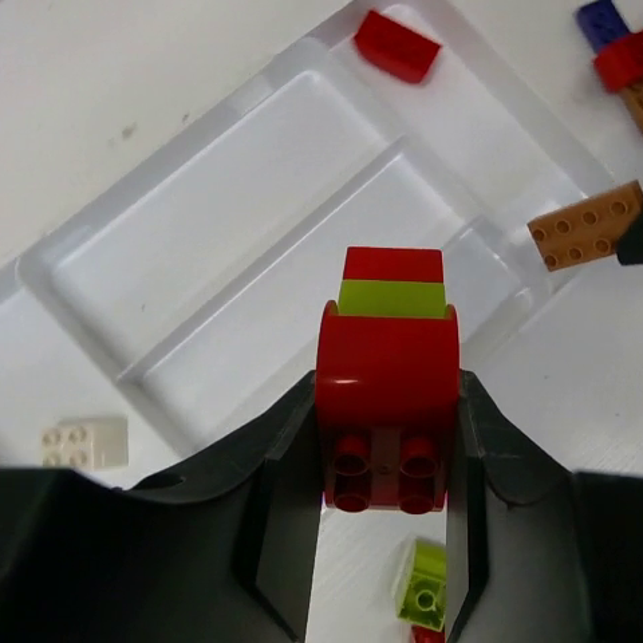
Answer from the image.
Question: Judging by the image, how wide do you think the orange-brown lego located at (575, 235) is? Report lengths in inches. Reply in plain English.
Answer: The width across the orange-brown lego located at (575, 235) works out to 1.2 inches.

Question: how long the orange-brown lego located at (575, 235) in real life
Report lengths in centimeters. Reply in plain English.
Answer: The longest visible dimension of the orange-brown lego located at (575, 235) is 5.5 centimeters.

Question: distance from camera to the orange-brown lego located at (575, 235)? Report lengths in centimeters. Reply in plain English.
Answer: The orange-brown lego located at (575, 235) sits 27.5 centimeters from the camera.

